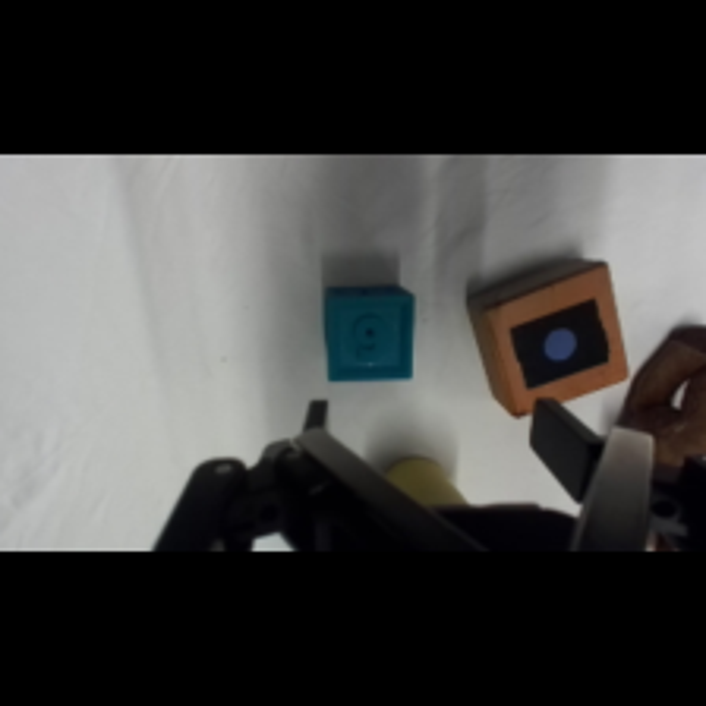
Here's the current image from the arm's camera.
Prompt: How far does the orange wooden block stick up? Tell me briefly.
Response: It's 3.8 cm tall.

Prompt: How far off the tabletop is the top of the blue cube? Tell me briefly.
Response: Its top is 4.9 cm up.

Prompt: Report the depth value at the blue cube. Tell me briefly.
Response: Maybe 24.4 cm.

